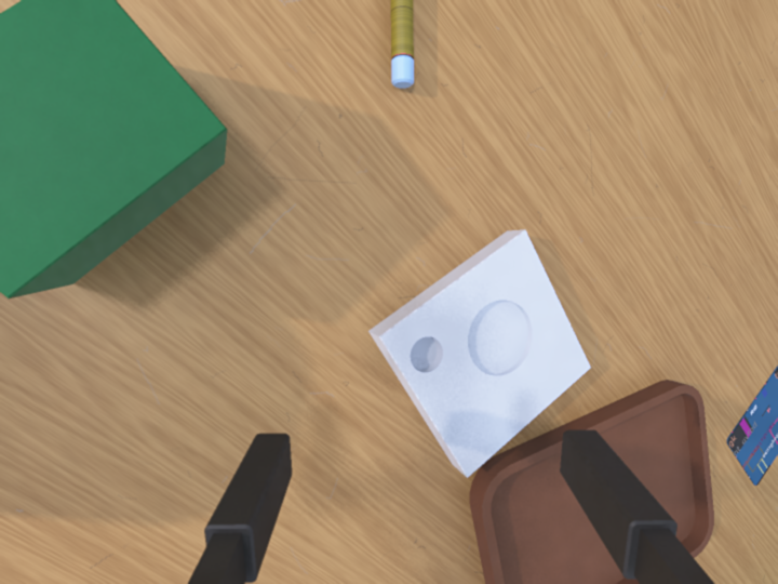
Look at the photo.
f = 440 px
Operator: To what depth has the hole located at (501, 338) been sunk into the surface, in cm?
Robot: About 0.3 cm.
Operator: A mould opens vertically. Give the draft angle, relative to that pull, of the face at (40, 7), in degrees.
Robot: About 90 deg.
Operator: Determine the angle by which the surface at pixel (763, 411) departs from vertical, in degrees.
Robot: About 90 deg.
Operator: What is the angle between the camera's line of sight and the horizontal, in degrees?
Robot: About 68 deg.
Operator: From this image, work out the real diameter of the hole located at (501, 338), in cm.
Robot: About 3.6 cm.
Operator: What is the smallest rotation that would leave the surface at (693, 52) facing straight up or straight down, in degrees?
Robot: About 0 deg.
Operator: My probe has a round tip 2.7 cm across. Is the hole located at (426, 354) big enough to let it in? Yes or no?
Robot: No.
